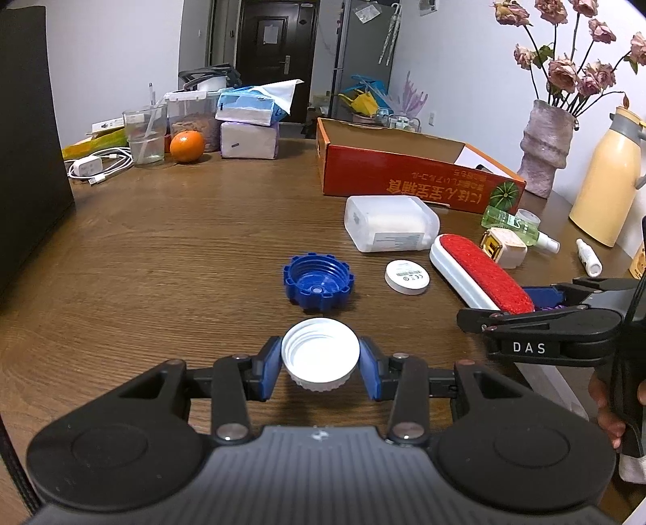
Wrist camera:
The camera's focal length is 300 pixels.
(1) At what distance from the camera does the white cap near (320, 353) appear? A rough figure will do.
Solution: 0.15 meters
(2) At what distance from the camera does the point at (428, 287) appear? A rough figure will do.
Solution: 0.26 meters
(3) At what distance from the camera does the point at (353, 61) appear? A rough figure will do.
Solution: 2.44 meters
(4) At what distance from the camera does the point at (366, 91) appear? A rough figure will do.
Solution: 2.37 meters
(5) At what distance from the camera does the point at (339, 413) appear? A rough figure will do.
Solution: 0.16 meters
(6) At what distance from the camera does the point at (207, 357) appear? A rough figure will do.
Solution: 0.18 meters
